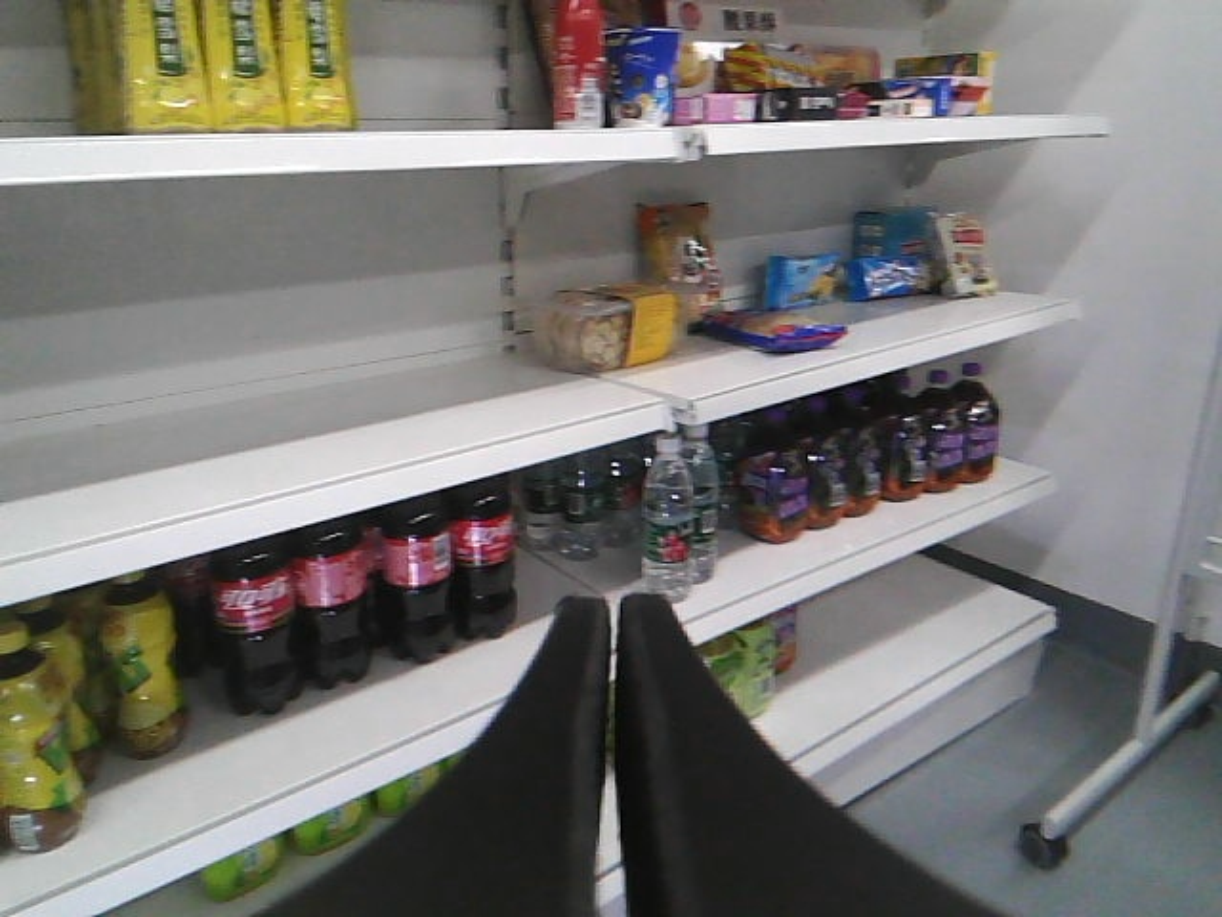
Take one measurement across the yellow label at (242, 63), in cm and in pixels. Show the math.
Actual span ≈ 5.4 cm
Endpoints: (209, 68), (275, 60)
Span in the image = sqrt((275 - 209)^2 + (68 - 60)^2) = 66 px
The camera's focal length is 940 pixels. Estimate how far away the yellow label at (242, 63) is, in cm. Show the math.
Distance from the camera = focal length * actual span / span in the image = 940 * 5.4 / 66 = 76.9 cm
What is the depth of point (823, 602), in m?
1.710
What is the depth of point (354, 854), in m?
0.064
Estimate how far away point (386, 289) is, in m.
1.187
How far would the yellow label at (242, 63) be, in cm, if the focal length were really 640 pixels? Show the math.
Distance from the camera = focal length * actual span / span in the image = 640 * 5.4 / 66 = 52.4 cm
